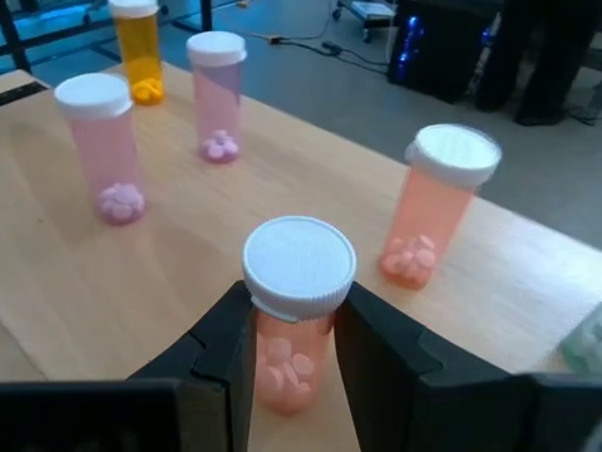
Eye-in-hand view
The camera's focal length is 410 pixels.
Suppose the salmon-pink bottle seen at [299, 258] were placed in the pink bottle seen at [93, 98]'s spot. Would it appear larger in the camera image than it does now?
Answer:
No.
Setting something down next to the pink bottle seen at [93, 98] but not between the salmon-pink bottle seen at [299, 258] and the pink bottle seen at [93, 98], which side of the pink bottle seen at [93, 98] should it go, left or right?
Answer:
Left.
Which way, right or left, would the salmon-pink bottle seen at [299, 258] travel in the picture if someone kicked it straight away from the pink bottle seen at [93, 98]?
Answer:
Right.
